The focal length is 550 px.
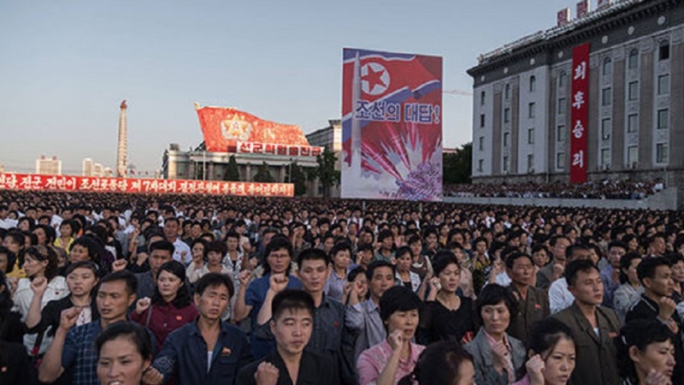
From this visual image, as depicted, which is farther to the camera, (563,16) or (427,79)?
(563,16)

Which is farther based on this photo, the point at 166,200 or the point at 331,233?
the point at 166,200

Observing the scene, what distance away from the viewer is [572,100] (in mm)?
45344

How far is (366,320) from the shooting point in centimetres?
432

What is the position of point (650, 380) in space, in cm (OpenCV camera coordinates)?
(175, 107, 312)

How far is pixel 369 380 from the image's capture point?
3.43 meters

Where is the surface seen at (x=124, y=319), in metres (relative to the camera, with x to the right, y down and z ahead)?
(-1.59, 0.93, 4.01)

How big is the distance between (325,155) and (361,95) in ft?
142

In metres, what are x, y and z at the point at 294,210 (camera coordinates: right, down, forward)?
(-1.50, 0.58, 17.36)

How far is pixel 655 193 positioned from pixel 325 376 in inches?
1289

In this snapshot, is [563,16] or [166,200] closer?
[166,200]

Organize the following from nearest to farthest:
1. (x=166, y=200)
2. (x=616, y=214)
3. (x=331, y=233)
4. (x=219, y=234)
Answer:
(x=331, y=233) < (x=219, y=234) < (x=616, y=214) < (x=166, y=200)

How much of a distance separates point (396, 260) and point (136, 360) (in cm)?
427

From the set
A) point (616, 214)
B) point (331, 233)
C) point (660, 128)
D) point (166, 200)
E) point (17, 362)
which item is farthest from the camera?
point (660, 128)

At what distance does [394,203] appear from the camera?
27641 mm

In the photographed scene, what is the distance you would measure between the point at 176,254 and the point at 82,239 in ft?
6.43

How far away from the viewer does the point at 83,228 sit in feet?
31.8

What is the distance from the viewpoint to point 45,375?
3564 millimetres

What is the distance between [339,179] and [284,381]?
64.6m

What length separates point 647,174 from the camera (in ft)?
127

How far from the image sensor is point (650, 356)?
133 inches

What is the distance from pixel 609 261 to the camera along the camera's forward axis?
8062mm

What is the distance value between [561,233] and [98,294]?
869 centimetres
